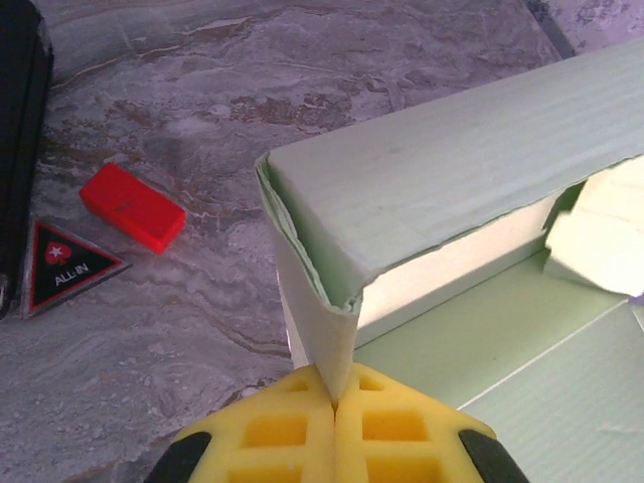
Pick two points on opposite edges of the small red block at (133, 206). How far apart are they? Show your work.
Real size ≈ 3.7 cm
Edges: (118, 230), (147, 185)
Size in the image = √((147 - 118)² + (230 - 185)²) = 54 px
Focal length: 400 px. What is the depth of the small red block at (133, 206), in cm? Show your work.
Distance from the camera = focal length × real size / size in the image = 400 × 3.7 / 54 = 27.4 cm
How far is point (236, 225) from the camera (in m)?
0.31
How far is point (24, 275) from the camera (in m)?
0.24
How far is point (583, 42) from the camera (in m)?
0.60
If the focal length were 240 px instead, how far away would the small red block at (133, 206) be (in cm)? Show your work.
Distance from the camera = focal length × real size / size in the image = 240 × 3.7 / 54 = 16.4 cm
